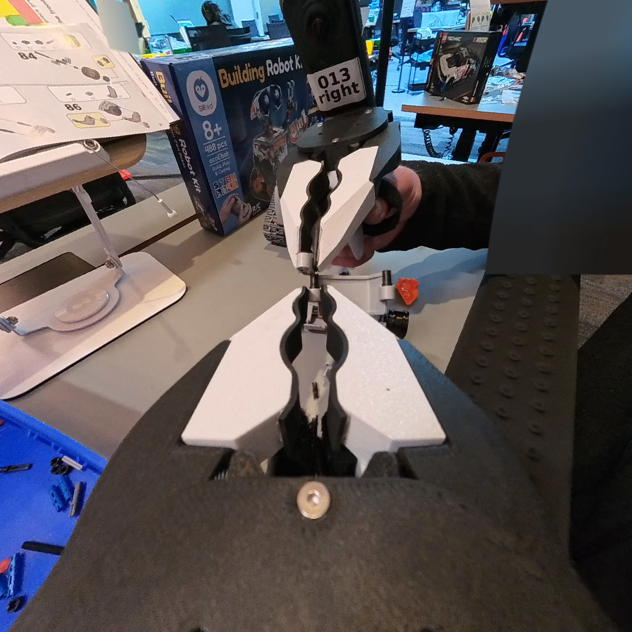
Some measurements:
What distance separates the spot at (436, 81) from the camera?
1544 millimetres

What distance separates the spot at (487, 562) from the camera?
42 millimetres

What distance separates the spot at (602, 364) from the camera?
233 millimetres

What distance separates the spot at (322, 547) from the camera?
43 millimetres

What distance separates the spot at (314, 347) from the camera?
302 millimetres

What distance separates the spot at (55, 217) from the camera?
1138 millimetres

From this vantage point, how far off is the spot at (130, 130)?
287 millimetres

